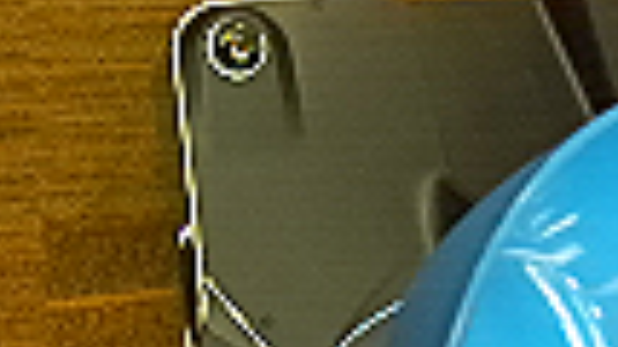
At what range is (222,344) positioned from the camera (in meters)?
0.41

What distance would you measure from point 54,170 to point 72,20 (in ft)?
0.70

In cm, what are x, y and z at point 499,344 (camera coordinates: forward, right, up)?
(16.9, 6.1, -5.5)

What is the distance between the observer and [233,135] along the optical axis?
0.45 metres

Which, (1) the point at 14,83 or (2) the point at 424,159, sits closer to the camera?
(2) the point at 424,159

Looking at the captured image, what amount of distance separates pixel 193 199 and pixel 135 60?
15.42 inches

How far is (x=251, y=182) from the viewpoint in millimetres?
444

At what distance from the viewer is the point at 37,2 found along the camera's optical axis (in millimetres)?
723

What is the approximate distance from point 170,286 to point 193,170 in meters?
0.33

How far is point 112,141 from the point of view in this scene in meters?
0.72

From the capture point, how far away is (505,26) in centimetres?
58.3

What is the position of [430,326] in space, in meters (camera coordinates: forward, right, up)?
(0.119, 0.027, -0.035)

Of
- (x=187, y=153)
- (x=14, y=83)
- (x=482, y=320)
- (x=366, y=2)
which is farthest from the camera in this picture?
(x=14, y=83)

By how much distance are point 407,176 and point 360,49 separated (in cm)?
12.9

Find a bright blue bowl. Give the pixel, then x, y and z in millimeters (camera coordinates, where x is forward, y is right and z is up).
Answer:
(609, 292), at (175, 98, -39)

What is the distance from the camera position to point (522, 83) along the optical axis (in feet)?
1.83

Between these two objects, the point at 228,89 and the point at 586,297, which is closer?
the point at 586,297

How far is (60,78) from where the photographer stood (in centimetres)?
71.3
